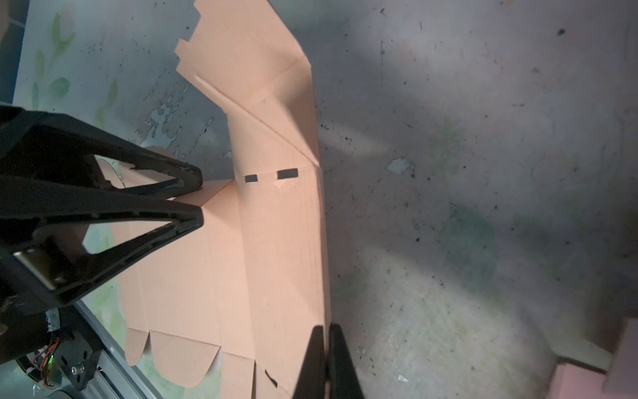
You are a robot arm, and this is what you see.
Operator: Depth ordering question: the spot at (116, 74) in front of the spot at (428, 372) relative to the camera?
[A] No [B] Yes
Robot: A
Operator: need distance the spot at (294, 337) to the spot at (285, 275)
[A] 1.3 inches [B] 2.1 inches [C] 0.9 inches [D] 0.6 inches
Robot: A
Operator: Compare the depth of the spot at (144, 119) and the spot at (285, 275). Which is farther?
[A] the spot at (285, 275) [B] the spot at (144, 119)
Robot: B
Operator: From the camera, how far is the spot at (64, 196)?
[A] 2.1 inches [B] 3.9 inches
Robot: B
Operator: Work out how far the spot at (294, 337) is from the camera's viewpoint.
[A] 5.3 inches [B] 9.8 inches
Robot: A
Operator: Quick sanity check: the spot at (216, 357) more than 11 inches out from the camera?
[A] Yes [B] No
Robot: B
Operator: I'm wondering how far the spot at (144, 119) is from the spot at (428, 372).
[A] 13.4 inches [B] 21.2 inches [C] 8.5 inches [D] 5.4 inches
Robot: A
